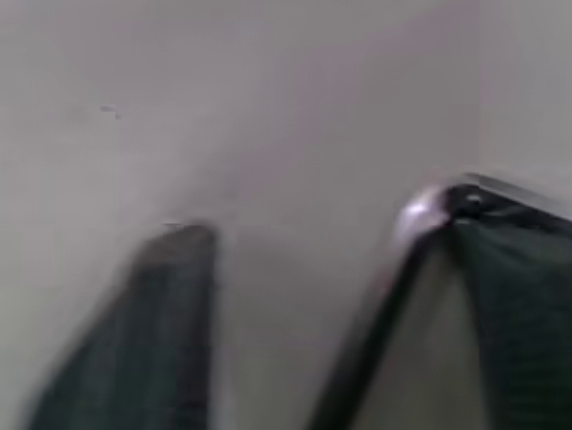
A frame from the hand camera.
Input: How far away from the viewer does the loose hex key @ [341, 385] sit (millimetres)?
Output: about 93 millimetres
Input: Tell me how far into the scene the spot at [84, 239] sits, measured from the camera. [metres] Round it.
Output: about 0.11 metres
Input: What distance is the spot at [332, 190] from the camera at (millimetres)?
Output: about 102 millimetres
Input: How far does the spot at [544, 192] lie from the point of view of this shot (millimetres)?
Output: about 98 millimetres
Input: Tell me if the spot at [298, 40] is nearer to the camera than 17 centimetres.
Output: yep
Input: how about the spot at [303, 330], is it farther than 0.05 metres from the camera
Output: yep
